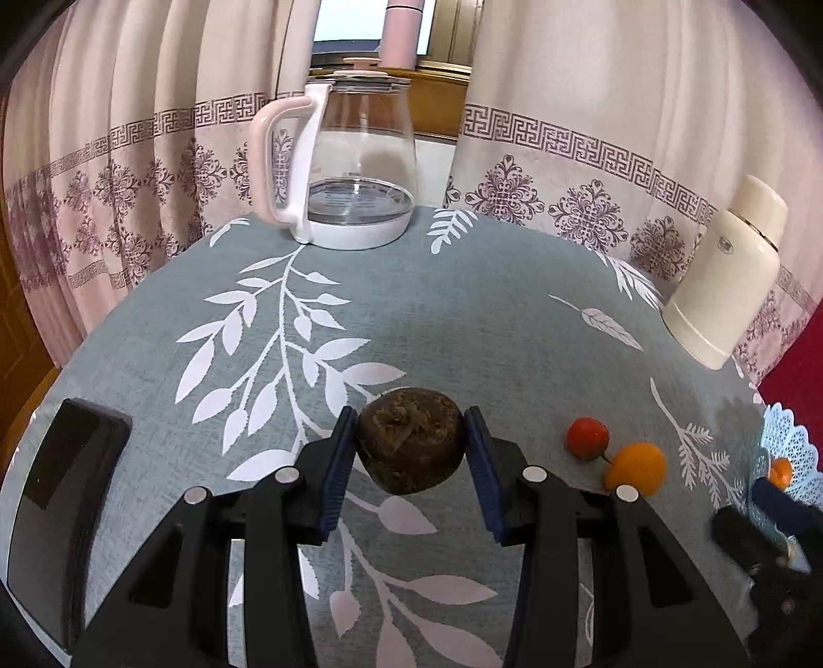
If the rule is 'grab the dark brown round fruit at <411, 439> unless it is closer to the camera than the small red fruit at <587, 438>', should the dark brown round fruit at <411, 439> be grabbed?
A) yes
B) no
B
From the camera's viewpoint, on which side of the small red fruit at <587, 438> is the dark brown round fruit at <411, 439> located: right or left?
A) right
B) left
B
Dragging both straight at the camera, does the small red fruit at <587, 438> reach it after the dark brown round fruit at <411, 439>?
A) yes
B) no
A
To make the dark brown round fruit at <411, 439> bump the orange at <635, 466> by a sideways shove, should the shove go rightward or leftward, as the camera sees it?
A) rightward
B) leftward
A
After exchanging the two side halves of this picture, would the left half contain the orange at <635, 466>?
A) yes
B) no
A
